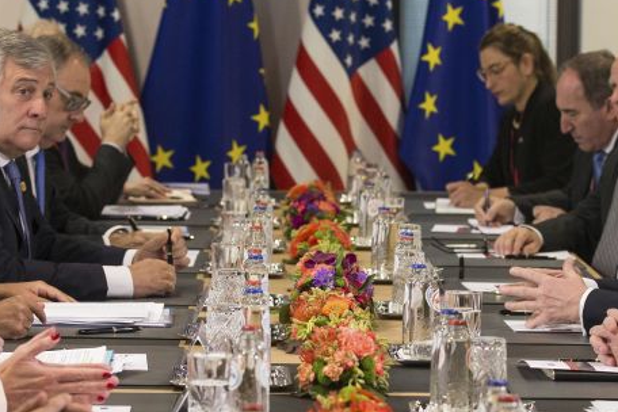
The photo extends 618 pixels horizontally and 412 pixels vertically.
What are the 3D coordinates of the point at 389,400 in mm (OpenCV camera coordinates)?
(161, 388, 3205)

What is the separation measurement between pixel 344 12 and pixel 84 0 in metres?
1.47

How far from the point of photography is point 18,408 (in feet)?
9.44

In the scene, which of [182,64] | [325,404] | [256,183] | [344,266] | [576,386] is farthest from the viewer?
[182,64]

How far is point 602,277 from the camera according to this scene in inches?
213

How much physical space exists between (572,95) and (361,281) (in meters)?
3.20

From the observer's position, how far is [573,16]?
9.62 meters

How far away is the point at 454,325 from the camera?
3018mm

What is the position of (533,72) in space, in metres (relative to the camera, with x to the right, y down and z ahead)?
(1.12, -0.67, 8.06)

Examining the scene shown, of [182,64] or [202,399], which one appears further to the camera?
[182,64]

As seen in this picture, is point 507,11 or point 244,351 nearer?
point 244,351

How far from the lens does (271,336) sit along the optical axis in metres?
3.89

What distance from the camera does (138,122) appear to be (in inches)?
323

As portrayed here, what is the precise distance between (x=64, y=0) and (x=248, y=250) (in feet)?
16.2

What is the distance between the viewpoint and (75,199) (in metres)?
6.75

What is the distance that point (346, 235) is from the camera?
4.87 metres

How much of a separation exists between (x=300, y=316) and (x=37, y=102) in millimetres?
1670

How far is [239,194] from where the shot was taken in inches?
251

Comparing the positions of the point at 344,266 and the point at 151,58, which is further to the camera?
the point at 151,58

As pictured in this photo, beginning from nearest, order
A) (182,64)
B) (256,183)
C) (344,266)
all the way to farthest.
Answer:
(344,266), (256,183), (182,64)

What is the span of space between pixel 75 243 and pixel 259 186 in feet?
6.30

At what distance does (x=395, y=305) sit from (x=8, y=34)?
1604mm

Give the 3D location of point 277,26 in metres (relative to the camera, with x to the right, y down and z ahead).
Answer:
(-0.19, -1.07, 9.64)
